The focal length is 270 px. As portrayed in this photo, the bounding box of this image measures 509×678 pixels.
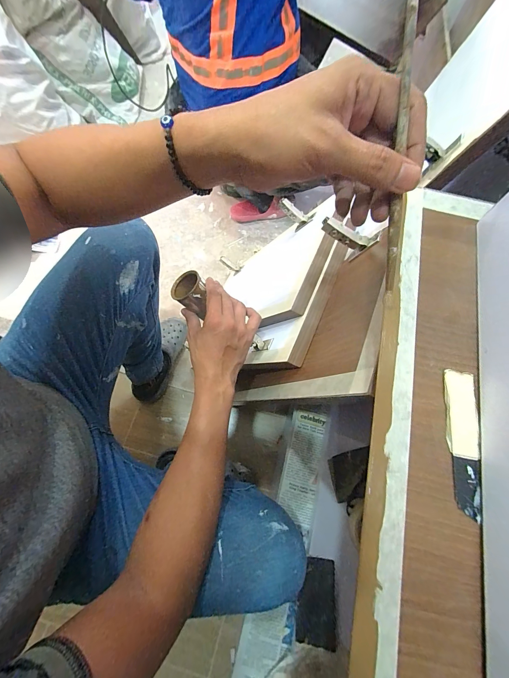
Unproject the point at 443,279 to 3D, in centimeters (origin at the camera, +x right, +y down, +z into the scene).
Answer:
(16.3, -5.2, 23.5)

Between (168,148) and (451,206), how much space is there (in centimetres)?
26.4

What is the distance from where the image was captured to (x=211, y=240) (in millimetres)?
1035

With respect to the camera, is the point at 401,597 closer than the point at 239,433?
Yes

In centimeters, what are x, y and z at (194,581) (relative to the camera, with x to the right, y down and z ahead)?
(-6.6, 26.5, 29.7)

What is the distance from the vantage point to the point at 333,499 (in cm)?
45.3

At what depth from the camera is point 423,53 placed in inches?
49.73

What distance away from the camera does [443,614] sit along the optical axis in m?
0.158

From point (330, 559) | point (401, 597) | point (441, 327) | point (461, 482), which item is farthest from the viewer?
point (330, 559)

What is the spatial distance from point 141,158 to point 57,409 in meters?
0.321

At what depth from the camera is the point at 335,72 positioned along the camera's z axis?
0.166 metres

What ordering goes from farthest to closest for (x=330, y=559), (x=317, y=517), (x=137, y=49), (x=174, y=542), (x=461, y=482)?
1. (x=137, y=49)
2. (x=317, y=517)
3. (x=330, y=559)
4. (x=174, y=542)
5. (x=461, y=482)

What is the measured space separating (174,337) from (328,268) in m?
0.556

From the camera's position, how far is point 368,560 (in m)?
0.166

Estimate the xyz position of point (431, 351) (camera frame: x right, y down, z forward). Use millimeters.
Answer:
(139, 10, 214)

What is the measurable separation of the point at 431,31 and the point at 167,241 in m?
1.506

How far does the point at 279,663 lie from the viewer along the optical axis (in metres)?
0.383

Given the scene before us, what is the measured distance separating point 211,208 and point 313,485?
1.037 m

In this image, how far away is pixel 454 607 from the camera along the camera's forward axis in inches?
6.26

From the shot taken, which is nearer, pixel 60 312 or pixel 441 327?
pixel 441 327

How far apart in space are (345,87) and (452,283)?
16.9 centimetres

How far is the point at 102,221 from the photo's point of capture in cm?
32.1

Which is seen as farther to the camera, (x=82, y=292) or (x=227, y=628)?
(x=227, y=628)
